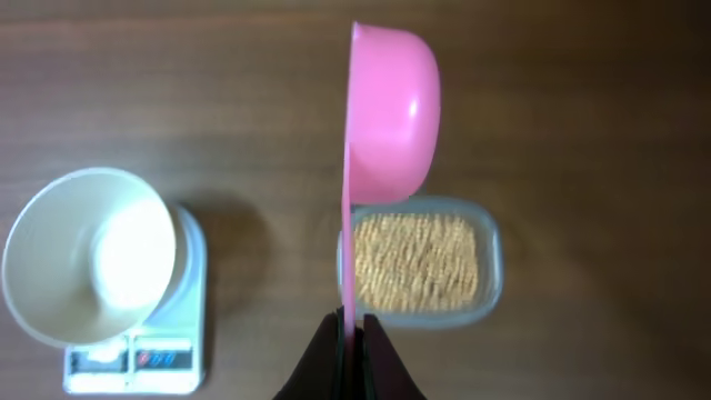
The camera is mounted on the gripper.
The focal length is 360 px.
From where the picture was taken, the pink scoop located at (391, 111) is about 10.8 cm away.
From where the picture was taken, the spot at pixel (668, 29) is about 47.7 cm away.
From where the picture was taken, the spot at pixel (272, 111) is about 47.2 cm away.
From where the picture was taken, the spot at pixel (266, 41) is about 49.3 cm away.
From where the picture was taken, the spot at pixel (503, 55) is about 47.7 cm away.
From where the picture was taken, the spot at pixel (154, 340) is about 39.9 cm away.
